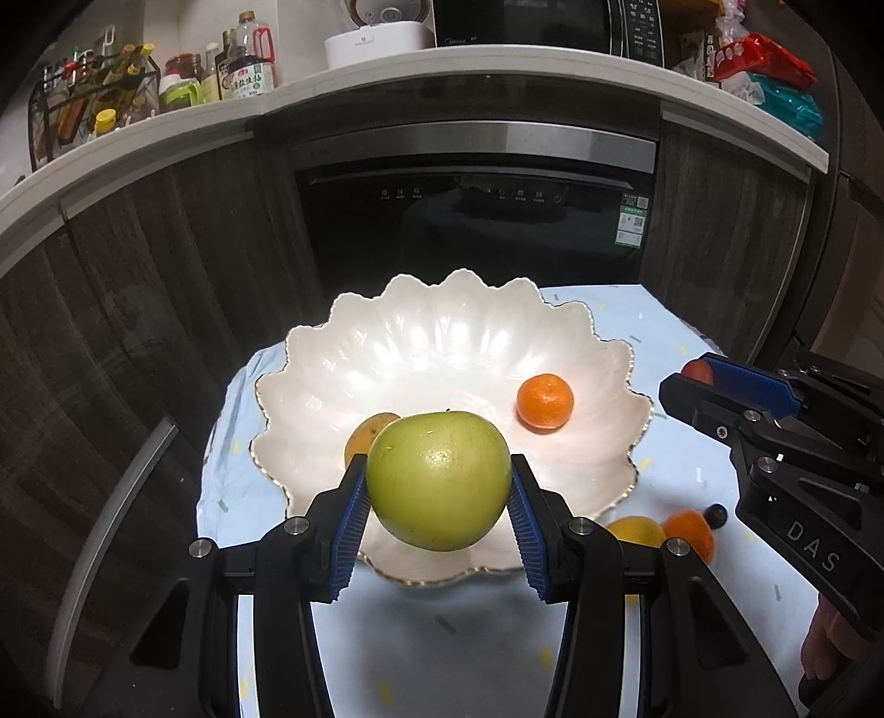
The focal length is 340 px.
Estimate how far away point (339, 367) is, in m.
0.287
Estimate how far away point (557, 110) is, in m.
0.332
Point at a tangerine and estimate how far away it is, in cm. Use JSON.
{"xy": [545, 400], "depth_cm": 24.1}
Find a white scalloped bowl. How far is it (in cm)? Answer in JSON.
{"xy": [458, 342], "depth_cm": 32.7}
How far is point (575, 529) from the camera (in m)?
0.073
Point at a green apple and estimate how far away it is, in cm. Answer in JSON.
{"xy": [437, 472], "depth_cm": 8.8}
